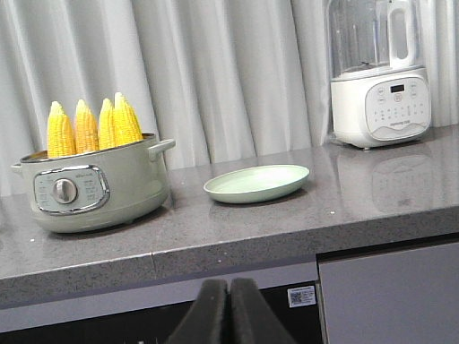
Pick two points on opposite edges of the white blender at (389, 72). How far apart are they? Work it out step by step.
True span ≈ 22.2 cm
Edge pixels: (332, 75), (425, 71)
Span in pixels = sqrt((425 - 332)^2 + (75 - 71)^2) = 93 px
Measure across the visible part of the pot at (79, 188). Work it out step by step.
True span ≈ 23.4 cm
Edge pixels: (28, 197), (166, 173)
Span in pixels = sqrt((166 - 28)^2 + (197 - 173)^2) = 140 px
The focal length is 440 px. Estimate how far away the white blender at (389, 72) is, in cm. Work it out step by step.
Depth = focal length * true span / span in pixels = 440 * 22.2 / 93 = 105.0 cm
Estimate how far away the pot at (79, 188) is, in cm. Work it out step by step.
Depth = focal length * true span / span in pixels = 440 * 23.4 / 140 = 73.5 cm
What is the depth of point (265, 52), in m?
1.173
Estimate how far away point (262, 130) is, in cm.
122.7
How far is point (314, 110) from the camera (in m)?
1.208
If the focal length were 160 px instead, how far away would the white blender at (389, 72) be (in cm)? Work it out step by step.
Depth = focal length * true span / span in pixels = 160 * 22.2 / 93 = 38.2 cm
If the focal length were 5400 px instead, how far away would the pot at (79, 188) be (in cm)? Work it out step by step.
Depth = focal length * true span / span in pixels = 5400 * 23.4 / 140 = 902.6 cm
